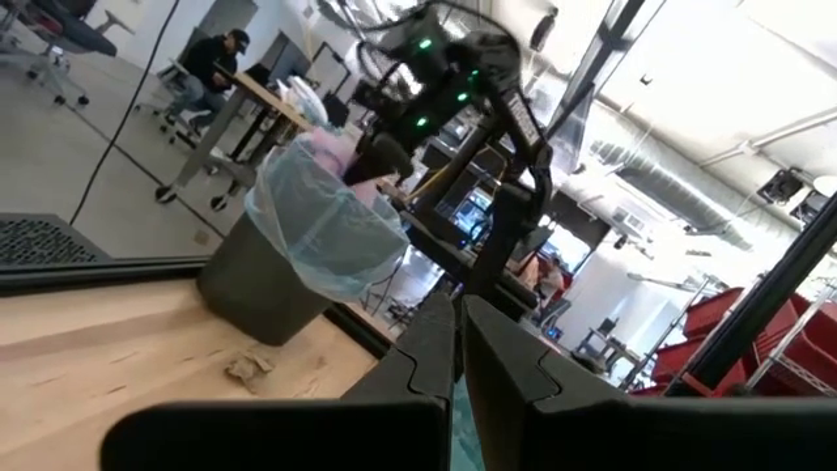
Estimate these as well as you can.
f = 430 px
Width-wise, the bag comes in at 11.2 cm.
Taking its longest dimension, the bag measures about 20.1 cm.
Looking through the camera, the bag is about 51.8 cm away.
